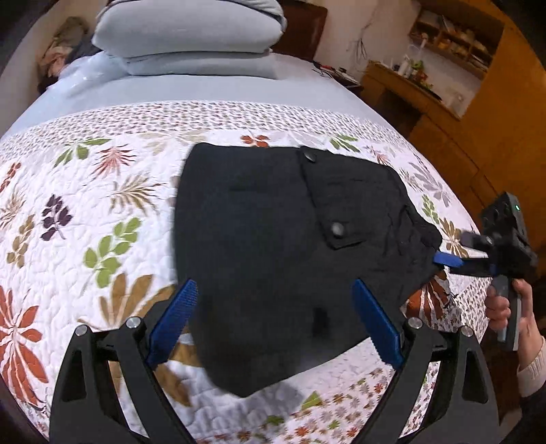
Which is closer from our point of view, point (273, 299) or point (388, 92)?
point (273, 299)

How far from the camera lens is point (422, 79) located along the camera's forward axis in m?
1.562

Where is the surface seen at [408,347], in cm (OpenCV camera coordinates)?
(5.2, 4.8, 5.8)

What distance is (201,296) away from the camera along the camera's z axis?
0.173 metres

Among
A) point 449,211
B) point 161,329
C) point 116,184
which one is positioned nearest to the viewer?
point 161,329

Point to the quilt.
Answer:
(85, 205)

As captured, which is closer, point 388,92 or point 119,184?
point 119,184

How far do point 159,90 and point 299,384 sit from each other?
0.742 m

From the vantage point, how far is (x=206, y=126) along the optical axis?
40.1 centimetres

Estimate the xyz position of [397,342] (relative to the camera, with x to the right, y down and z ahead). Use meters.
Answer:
(0.048, 0.046, 0.062)

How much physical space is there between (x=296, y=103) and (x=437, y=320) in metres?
0.672

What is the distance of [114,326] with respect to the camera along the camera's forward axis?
13.7 cm

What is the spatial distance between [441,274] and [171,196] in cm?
46.3

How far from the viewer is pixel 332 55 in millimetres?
1514

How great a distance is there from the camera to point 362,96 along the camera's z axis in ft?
6.097

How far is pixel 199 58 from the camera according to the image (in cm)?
54.1

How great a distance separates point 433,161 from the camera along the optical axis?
1314 mm

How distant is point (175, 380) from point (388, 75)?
2501 millimetres
